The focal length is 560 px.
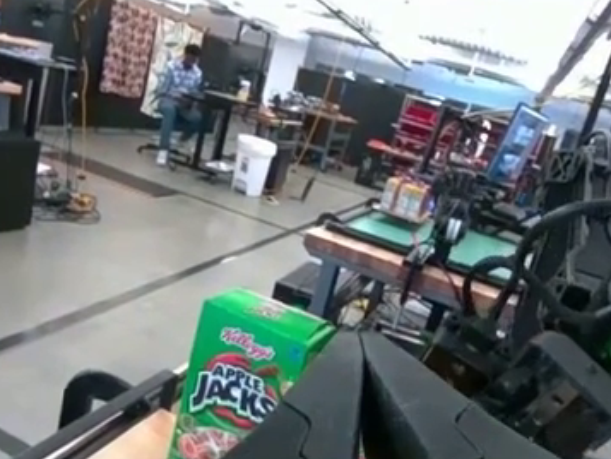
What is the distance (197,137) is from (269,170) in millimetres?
1002

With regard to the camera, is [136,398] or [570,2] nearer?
[136,398]

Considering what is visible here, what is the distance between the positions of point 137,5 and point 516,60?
3.59 metres

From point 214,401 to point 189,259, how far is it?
3.50 meters

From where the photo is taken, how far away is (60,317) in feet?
8.40

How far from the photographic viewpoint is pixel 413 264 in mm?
1741

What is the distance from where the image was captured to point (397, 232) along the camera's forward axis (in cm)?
210.8

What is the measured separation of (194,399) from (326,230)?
157.5 cm

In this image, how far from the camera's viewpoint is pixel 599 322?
331 millimetres

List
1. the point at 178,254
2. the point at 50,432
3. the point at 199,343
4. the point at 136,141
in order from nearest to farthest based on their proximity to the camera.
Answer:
1. the point at 199,343
2. the point at 50,432
3. the point at 178,254
4. the point at 136,141

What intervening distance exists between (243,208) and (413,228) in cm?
337.9

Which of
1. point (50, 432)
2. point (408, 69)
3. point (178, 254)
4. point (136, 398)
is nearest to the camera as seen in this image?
point (136, 398)

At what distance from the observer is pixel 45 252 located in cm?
326.7

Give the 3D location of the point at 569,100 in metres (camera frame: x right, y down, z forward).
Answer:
(2.272, -1.109, 4.796)

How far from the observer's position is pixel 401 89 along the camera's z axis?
537.4cm

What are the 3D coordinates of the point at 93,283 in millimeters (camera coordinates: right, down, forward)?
(-1152, 296, 3007)

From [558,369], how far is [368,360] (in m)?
0.23

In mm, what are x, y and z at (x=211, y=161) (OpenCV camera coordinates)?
(-1067, -757, 6367)

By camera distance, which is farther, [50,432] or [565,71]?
[565,71]

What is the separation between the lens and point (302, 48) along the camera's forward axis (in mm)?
5612

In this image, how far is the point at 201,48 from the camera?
579.3cm

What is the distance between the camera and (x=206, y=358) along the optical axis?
334 mm

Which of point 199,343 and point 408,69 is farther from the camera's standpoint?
point 408,69
